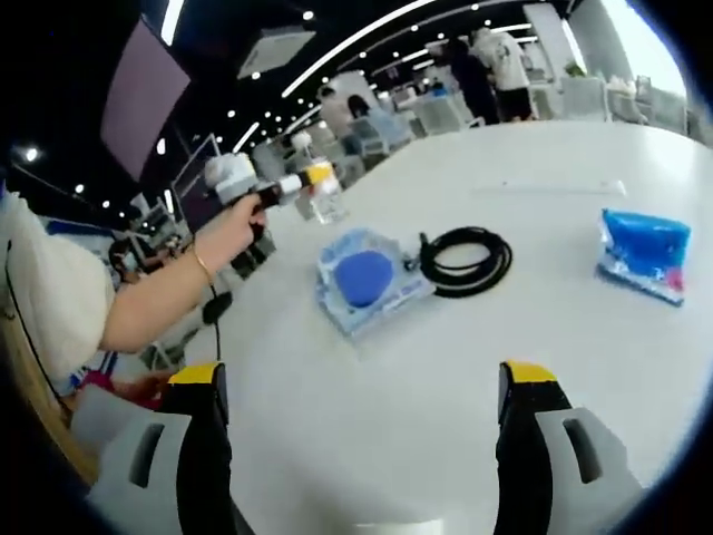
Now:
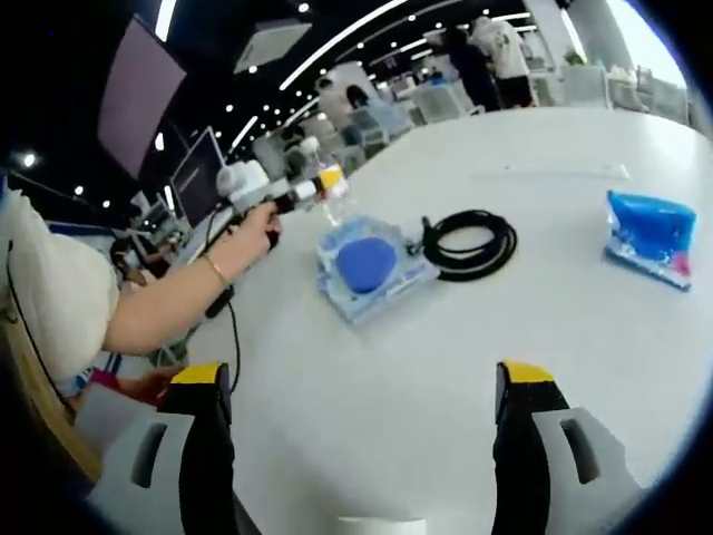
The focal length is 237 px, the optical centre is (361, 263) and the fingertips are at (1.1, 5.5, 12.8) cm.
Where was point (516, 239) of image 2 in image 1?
[512, 257]
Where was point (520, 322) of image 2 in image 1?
[514, 338]
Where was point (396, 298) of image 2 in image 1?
[392, 312]
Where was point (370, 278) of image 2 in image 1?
[367, 291]
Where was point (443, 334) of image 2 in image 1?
[439, 349]
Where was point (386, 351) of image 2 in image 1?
[384, 364]
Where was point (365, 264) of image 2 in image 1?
[363, 277]
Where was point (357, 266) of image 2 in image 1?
[354, 279]
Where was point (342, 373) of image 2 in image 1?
[339, 384]
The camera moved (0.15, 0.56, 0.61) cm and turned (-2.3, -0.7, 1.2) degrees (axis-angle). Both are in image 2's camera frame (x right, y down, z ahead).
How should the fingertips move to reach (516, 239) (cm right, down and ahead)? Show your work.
Match in image 1: (512, 257)
Lens distortion: too large to triangulate
Estimated depth ≈ 21.3 cm
Right of the camera ≈ 16.6 cm
Down from the camera ≈ -2.5 cm
From the fingertips = (right, down, depth) - fingertips = (16.6, -2.5, 21.3) - (1.1, 5.5, 12.8) = (15.5, -8.0, 8.5) cm
Is that point where the fingertips would close? no
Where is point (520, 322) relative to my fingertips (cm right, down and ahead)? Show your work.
Match in image 1: (514, 338)
Lens distortion: too large to triangulate
Estimated depth ≈ 15.4 cm
Right of the camera ≈ 12.8 cm
Down from the camera ≈ 4.8 cm
From the fingertips = (right, down, depth) - fingertips = (12.8, 4.8, 15.4) - (1.1, 5.5, 12.8) = (11.7, -0.7, 2.6) cm
Is that point where the fingertips would close? no
